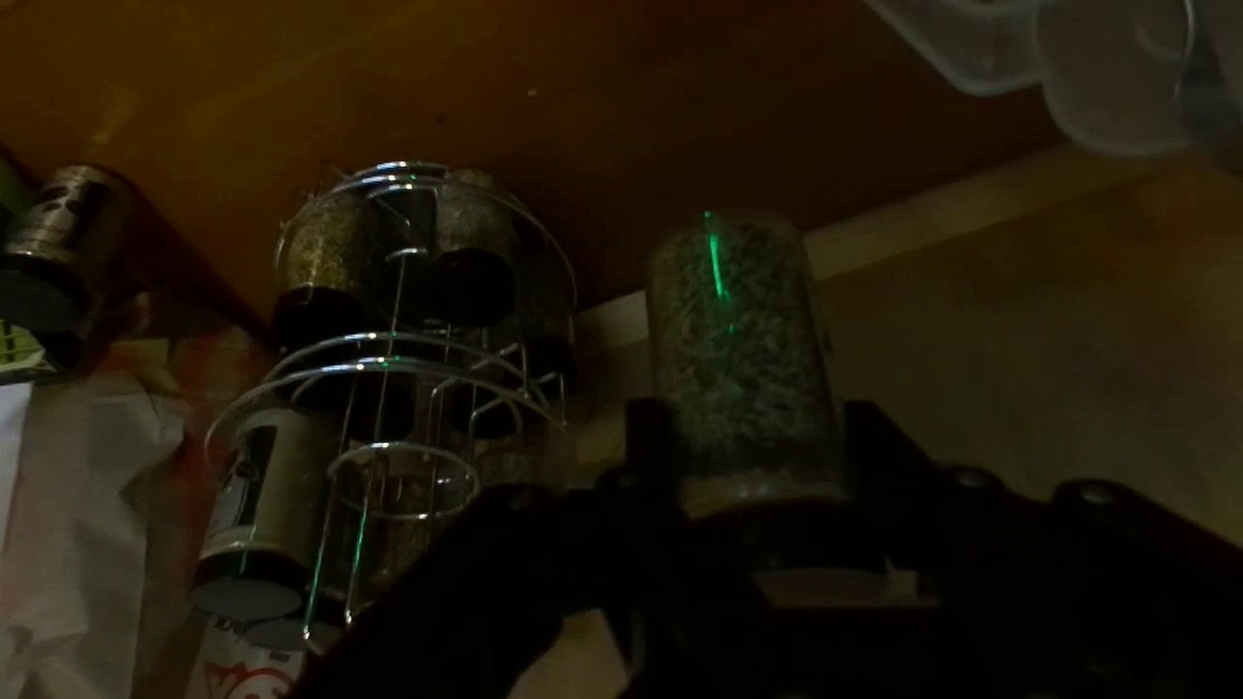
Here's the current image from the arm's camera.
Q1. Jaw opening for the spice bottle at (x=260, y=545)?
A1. 4.5 cm

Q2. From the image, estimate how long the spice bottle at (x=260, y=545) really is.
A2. It's 9.5 cm long.

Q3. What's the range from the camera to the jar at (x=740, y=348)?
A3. Around 15.6 cm.

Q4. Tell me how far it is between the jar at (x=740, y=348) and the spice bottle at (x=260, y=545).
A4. Roughly 24.6 cm.

